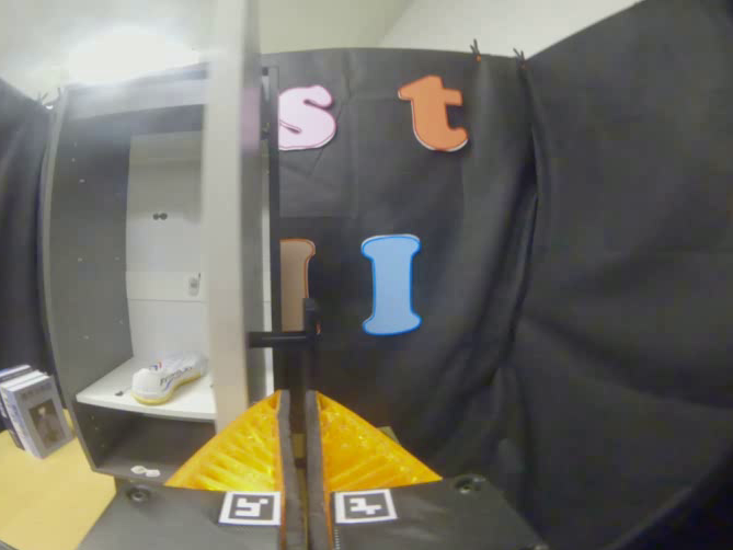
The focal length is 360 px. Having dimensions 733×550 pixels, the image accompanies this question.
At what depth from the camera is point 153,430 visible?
24.71 inches

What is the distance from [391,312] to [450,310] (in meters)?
0.148

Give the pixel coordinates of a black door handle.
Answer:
[300, 339]

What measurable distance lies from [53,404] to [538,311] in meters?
1.228

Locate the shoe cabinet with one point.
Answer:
(86, 282)

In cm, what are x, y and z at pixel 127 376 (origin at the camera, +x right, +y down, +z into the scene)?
(-43.8, 23.4, 54.6)

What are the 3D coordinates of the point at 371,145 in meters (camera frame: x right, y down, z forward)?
(0.024, -0.367, 0.841)

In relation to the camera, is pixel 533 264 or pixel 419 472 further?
pixel 533 264

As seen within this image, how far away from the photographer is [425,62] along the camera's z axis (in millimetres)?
808

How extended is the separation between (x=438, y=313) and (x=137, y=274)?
710 mm

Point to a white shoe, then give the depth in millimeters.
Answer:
[168, 376], 486 millimeters

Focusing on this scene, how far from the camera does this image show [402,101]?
2.694ft

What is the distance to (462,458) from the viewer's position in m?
0.973

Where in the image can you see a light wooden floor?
(25, 493)

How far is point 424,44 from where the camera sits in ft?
3.989

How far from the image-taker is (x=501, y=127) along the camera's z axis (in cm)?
79.6

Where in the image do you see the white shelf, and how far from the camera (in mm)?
(114, 394), 461 mm

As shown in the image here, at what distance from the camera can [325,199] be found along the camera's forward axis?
863 mm

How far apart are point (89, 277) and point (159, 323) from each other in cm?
21.1

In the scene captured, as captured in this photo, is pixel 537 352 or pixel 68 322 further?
pixel 537 352

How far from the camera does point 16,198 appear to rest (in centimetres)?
66.5

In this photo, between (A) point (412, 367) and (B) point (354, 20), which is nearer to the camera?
(A) point (412, 367)
